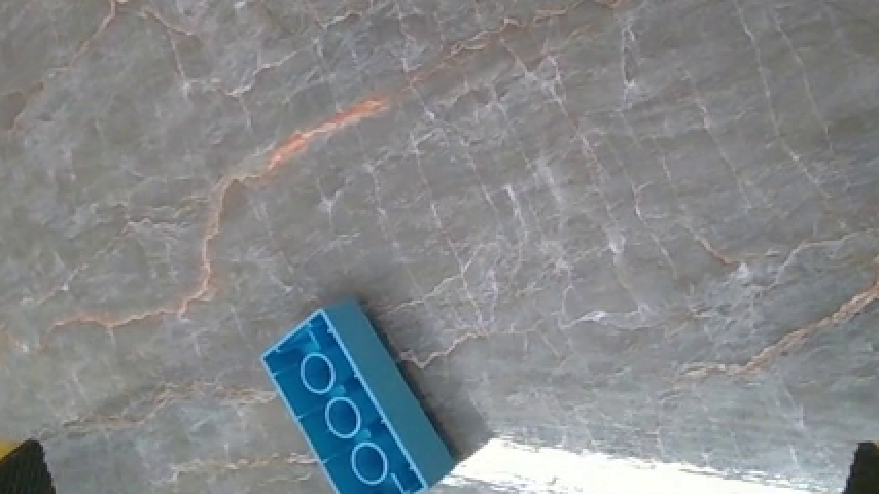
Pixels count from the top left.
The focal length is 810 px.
**Question:** Should the TCP slide left or right to align with the loose brick near (x=359, y=414)? Tell me briefly.
**Answer:** For the loose brick near (x=359, y=414), it's left.

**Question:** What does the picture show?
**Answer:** A blue toy building brick lies on its side on a grey, veined stone-like surface, with a bright patch of light beside it and dark gripper tips at the lower corners.

**Question:** Give the along-axis distance from the fingertip plane to the loose brick near (x=359, y=414). Tell me briefly.
**Answer:** Approx. 0.122 m.

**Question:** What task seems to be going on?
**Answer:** The gripper seems to be approaching a blue toy brick, perhaps to pick it up.

